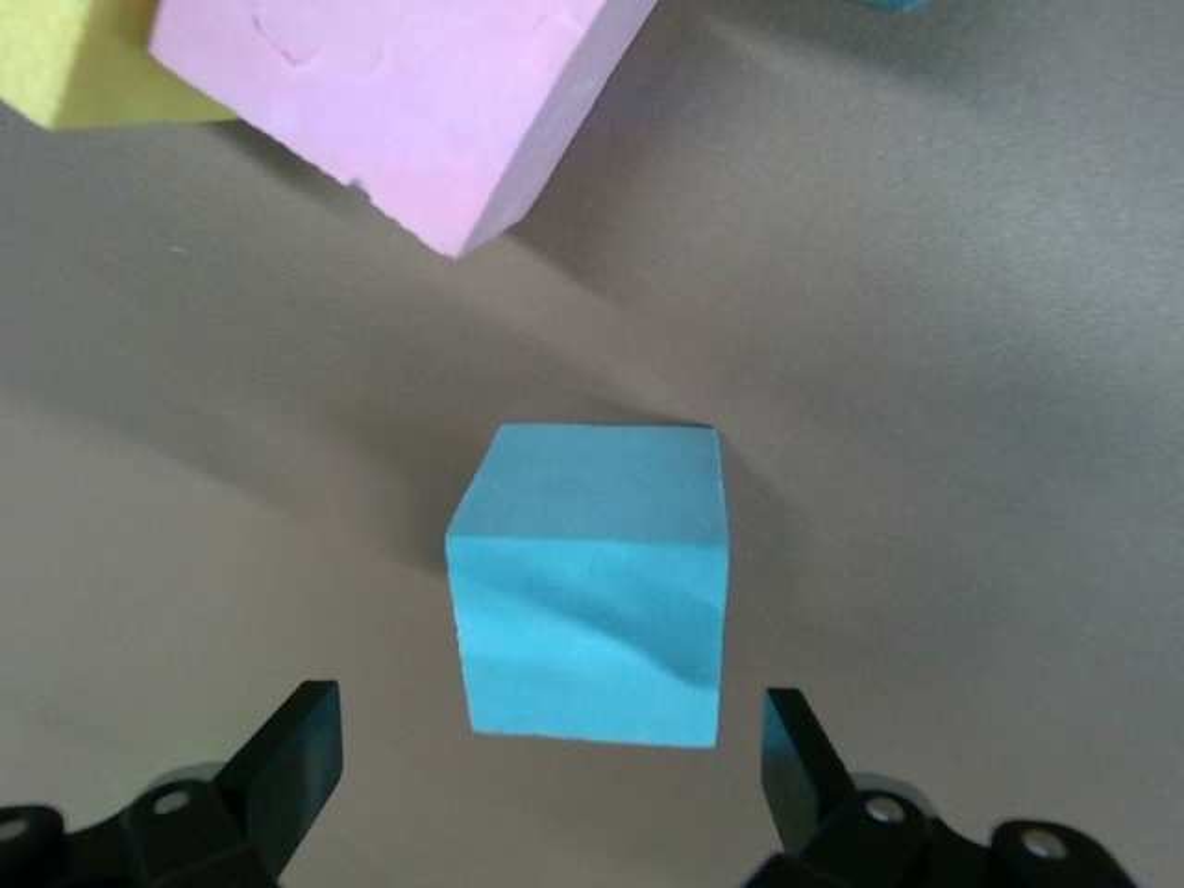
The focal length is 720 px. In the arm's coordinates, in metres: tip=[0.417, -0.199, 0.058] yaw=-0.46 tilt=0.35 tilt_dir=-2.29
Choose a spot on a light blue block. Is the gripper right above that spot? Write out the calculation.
Light blue block: pixel (592, 583)
Where the gripper would land: (557, 701)
Error right in the picture ≈ 0.009 m
Error up in the picture ≈ 0.034 m
Picture right, in the arm's axes = (cos(yaw), sin(yaw)) = (cos(-0.46), sin(-0.46)) = (0.896, -0.444)
Picture up, in the arm's axes = (-sin(yaw), cos(yaw)) = (0.444, 0.896)
Move = error right · picture right + error up · picture up = 0.009 · (0.896, -0.444) + 0.034 · (0.444, 0.896) = (0.023, 0.026) m
Target = tip + move = (0.417, -0.199) + (0.023, 0.026) = (0.440, -0.173) m
Distance to move = √(0.023² + 0.026²) = 0.035 m
Lined up (within 0.02 m)? 0.035 ≥ 0.02, so no
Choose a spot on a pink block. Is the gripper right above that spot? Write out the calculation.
Pink block: pixel (398, 104)
Where the gripper would land: (557, 701)
Error right in the picture ≈ -0.021 m
Error up in the picture ≈ 0.128 m
Picture right, in the arm's axes = (cos(yaw), sin(yaw)) = (cos(-0.46), sin(-0.46)) = (0.896, -0.444)
Picture up, in the arm's axes = (-sin(yaw), cos(yaw)) = (0.444, 0.896)
Move = error right · picture right + error up · picture up = -0.021 · (0.896, -0.444) + 0.128 · (0.444, 0.896) = (0.038, 0.124) m
Target = tip + move = (0.417, -0.199) + (0.038, 0.124) = (0.455, -0.075) m
Distance to move = √(0.038² + 0.124²) = 0.130 m
Lined up (within 0.02 m)? 0.130 ≥ 0.02, so no
